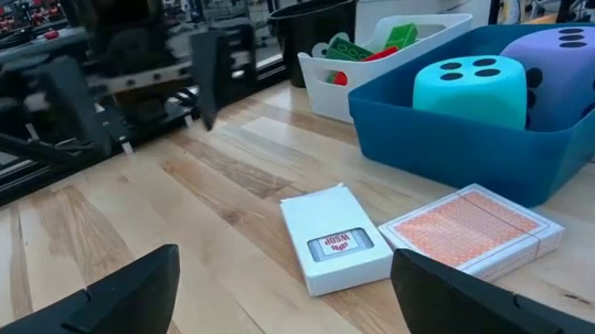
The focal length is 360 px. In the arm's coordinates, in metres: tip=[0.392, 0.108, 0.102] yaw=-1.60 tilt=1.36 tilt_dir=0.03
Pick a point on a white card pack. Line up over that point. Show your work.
White card pack: at (344, 252)
Where the gripper would land: below the picture
Gap right in the picture ≈ 0.028 m
Gap up in the picture ≈ 0.106 m
Picture right, in the arm's axes = (cos(yaw), sin(yaw)) = (cos(-1.60), sin(-1.60)) = (-0.029, -1.000)
Picture up, in the arm's axes = (-sin(yaw), cos(yaw)) = (1.000, -0.029)
Move = gap right × picture right + gap up × picture up = 0.028 × (-0.029, -1.000) + 0.106 × (1.000, -0.029) = (0.105, -0.031) m
Goal = tip + move = (0.392, 0.108) + (0.105, -0.031) = (0.497, 0.077) m
Length of the move = √(0.105² + (-0.031)²) = 0.109 m
Already lined up (within 0.02 m)? 0.109 ≥ 0.02, so no
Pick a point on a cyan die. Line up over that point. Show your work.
Cyan die: at (471, 87)
Where the gripper would land: below the picture
Gap right in the picture ≈ 0.152 m
Gap up in the picture ≈ 0.197 m
Picture right, in the arm's axes = (cos(yaw), sin(yaw)) = (cos(-1.60), sin(-1.60)) = (-0.029, -1.000)
Picture up, in the arm's axes = (-sin(yaw), cos(yaw)) = (1.000, -0.029)
Move = gap right × picture right + gap up × picture up = 0.152 × (-0.029, -1.000) + 0.197 × (1.000, -0.029) = (0.193, -0.158) m
Goal = tip + move = (0.392, 0.108) + (0.193, -0.158) = (0.585, -0.050) m
Length of the move = √(0.193² + (-0.158)²) = 0.249 m
Already lined up (within 0.02 m)? 0.249 ≥ 0.02, so no
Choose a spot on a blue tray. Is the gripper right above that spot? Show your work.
Blue tray: at (459, 150)
Where the gripper would land: below the picture
Gap right in the picture ≈ 0.136 m
Gap up in the picture ≈ 0.176 m
Picture right, in the arm's axes = (cos(yaw), sin(yaw)) = (cos(-1.60), sin(-1.60)) = (-0.029, -1.000)
Picture up, in the arm's axes = (-sin(yaw), cos(yaw)) = (1.000, -0.029)
Move = gap right × picture right + gap up × picture up = 0.136 × (-0.029, -1.000) + 0.176 × (1.000, -0.029) = (0.172, -0.141) m
Goal = tip + move = (0.392, 0.108) + (0.172, -0.141) = (0.564, -0.033) m
Length of the move = √(0.172² + (-0.141)²) = 0.222 m
Lined up (within 0.02 m)? 0.222 ≥ 0.02, so no
